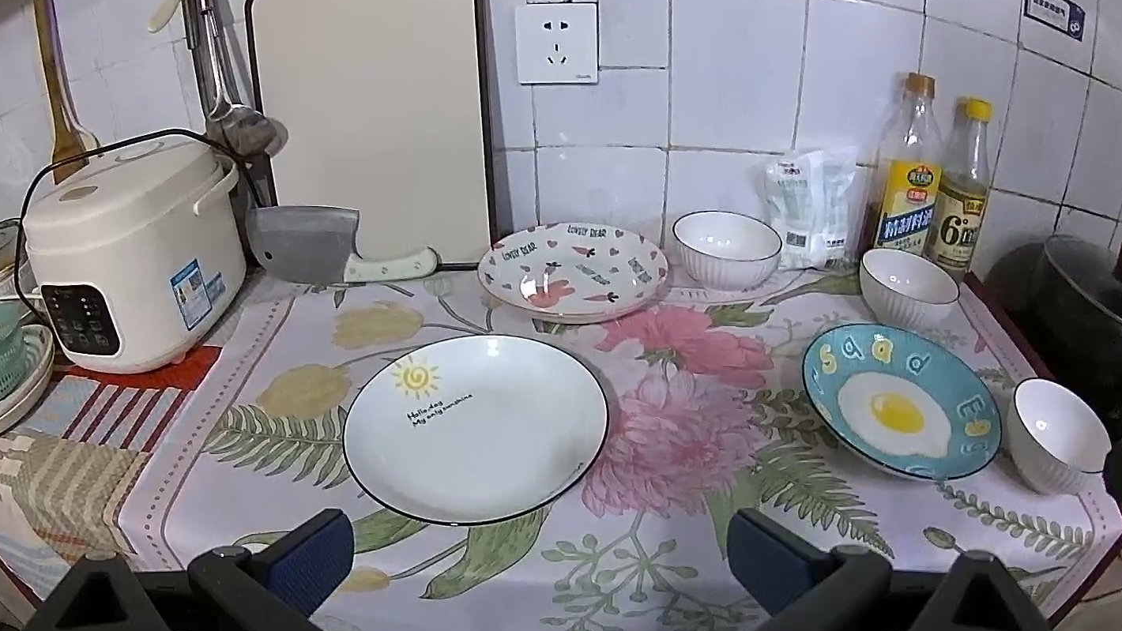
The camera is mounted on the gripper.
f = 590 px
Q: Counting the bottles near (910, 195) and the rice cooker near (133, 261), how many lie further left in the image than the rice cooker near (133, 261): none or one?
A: none
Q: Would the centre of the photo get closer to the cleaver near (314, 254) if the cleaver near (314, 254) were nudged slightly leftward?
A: no
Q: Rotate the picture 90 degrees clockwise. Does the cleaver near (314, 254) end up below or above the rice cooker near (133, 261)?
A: below
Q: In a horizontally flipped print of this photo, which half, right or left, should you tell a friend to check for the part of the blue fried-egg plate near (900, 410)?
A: left
